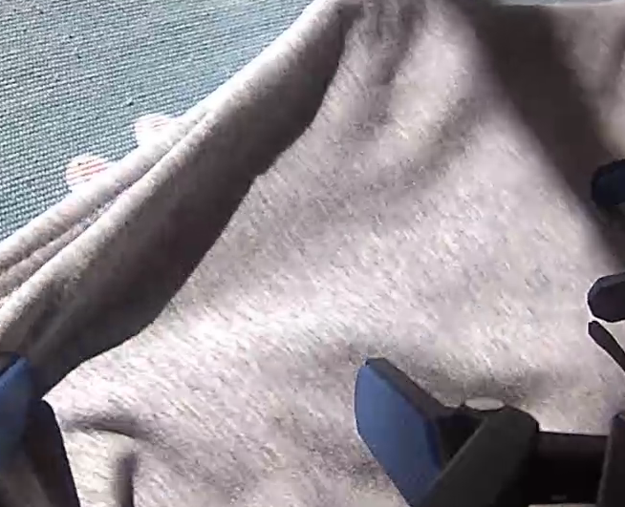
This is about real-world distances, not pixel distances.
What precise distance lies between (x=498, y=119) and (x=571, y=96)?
0.207ft

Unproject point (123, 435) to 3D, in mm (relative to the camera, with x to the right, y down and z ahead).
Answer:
(-45, 46, 168)

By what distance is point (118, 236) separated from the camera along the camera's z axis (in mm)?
176

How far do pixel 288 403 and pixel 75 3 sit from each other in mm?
137

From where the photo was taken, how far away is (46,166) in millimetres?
185

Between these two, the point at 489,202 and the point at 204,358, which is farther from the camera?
the point at 489,202

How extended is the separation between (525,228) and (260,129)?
0.11 meters

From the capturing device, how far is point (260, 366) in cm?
19.4

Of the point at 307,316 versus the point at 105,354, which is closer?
the point at 105,354

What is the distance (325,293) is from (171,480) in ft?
0.24

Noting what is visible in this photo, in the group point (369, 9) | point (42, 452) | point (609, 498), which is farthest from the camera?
point (369, 9)

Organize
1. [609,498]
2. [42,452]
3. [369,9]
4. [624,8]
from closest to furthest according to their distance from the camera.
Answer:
1. [609,498]
2. [42,452]
3. [369,9]
4. [624,8]

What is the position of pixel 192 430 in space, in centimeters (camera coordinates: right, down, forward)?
(-3.0, 4.6, 17.8)

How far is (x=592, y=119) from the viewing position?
31.7 centimetres

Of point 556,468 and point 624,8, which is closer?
point 556,468

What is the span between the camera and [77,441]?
161mm

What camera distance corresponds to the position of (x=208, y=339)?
189 millimetres

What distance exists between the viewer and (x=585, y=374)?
0.26 metres

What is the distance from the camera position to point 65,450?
159 mm

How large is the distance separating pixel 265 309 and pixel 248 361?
1.6 cm

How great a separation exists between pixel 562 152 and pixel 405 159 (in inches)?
3.70

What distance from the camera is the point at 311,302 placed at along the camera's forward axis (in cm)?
20.8

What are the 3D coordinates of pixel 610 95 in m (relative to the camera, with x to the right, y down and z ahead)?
(0.153, -0.076, 0.334)
